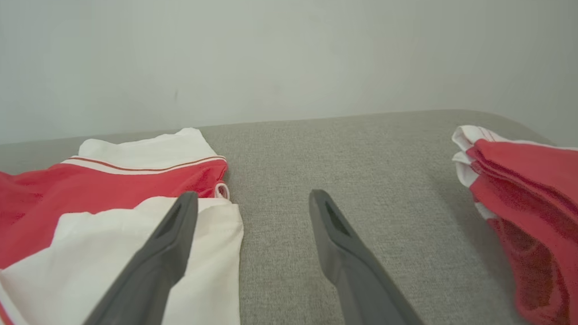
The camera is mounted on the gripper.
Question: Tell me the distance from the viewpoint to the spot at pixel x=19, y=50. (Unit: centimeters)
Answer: The depth is 45.0 cm.

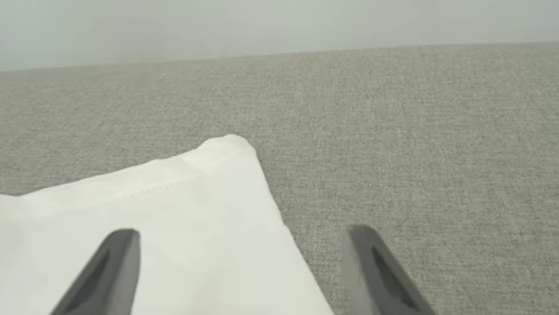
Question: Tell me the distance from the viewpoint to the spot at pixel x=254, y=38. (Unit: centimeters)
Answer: The depth is 49.0 cm.

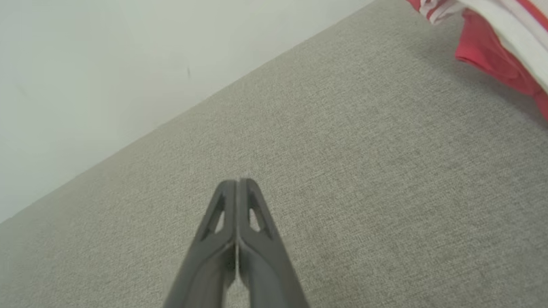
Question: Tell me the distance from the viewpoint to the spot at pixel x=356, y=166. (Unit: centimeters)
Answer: The depth is 21.3 cm.

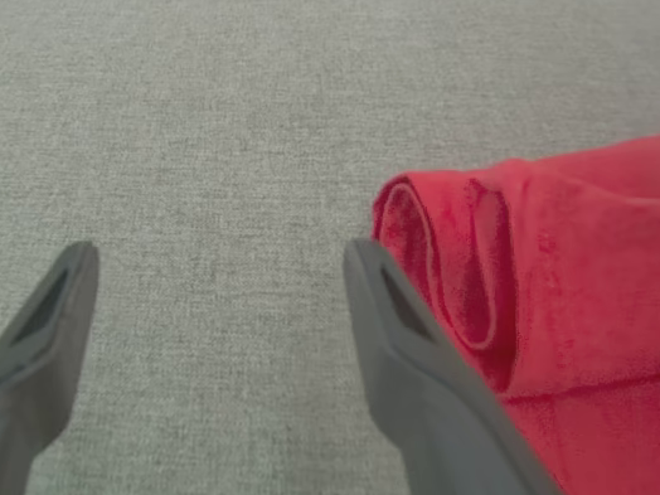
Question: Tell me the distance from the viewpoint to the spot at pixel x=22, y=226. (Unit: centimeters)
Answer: The depth is 17.9 cm.

